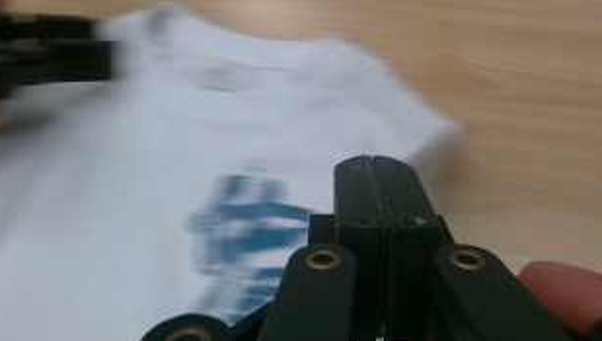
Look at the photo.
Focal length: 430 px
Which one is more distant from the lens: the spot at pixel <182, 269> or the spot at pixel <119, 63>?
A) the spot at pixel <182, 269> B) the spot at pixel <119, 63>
B) the spot at pixel <119, 63>
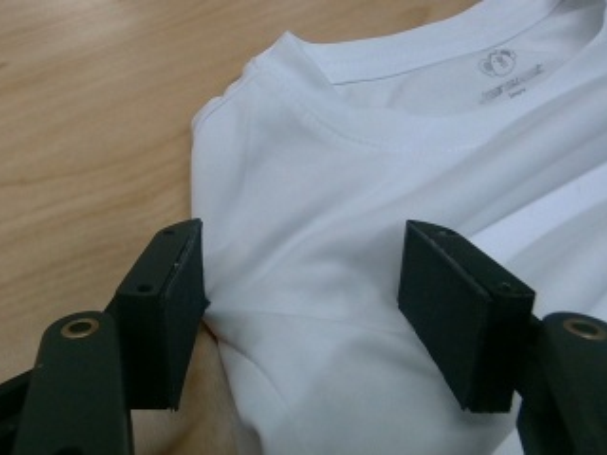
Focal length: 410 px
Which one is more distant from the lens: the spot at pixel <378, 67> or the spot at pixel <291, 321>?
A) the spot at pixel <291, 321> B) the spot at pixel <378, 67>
B) the spot at pixel <378, 67>
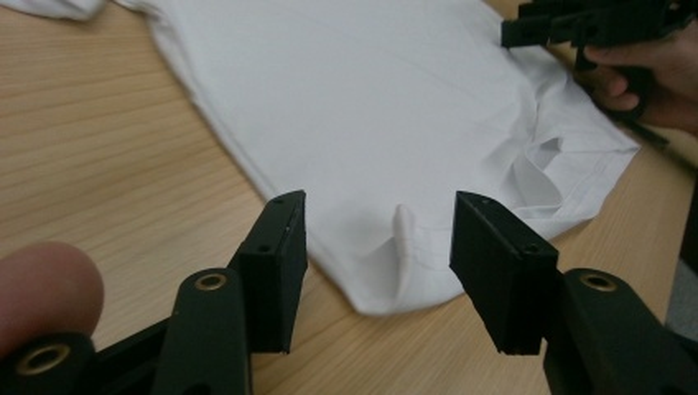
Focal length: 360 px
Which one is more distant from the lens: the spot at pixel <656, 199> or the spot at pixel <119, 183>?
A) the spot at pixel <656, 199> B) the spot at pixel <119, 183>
A) the spot at pixel <656, 199>
